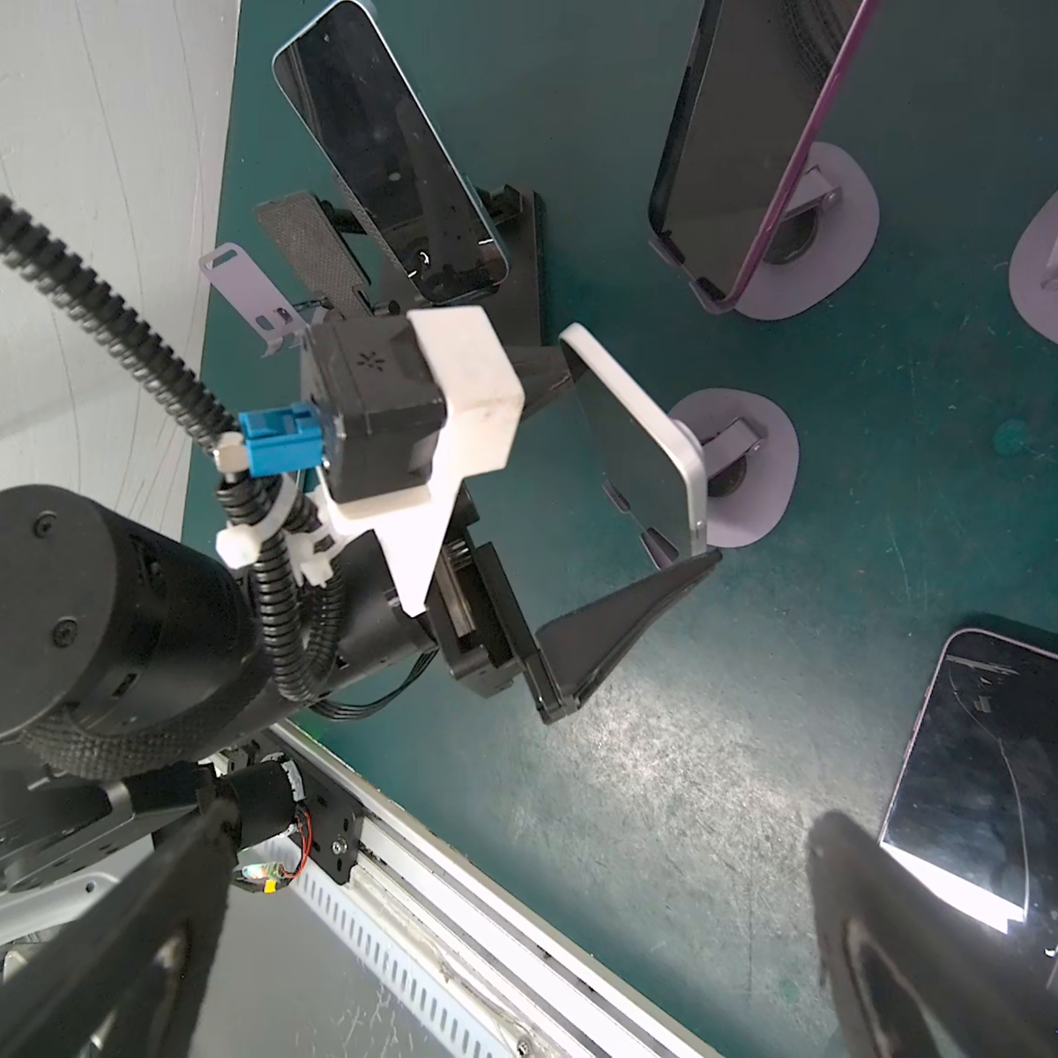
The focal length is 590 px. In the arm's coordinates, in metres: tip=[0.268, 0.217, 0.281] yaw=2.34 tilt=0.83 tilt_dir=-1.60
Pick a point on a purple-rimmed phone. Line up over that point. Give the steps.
Purple-rimmed phone: pixel (1016, 778)
Where the gripper would land: (823, 652)
Gap right in the image ≈ 0.074 m
Gap up in the image ≈ -0.043 m
Image right, in the arm's axes = (cos(yaw), sin(yaw)) = (cos(2.34), sin(2.34)) = (-0.696, 0.718)
Image up, in the arm's axes = (-sin(yaw), cos(yaw)) = (-0.718, -0.696)
Move = gap right × image right + gap up × image up = 0.074 × (-0.696, 0.718) + (-0.043) × (-0.718, -0.696) = (-0.021, 0.083) m
Goal = tip + move = (0.268, 0.217) + (-0.021, 0.083) = (0.247, 0.300) m
Distance to move = √((-0.021)² + 0.083²) = 0.086 m
Lined up before moving (within 0.02 m)? 0.086 ≥ 0.02, so no
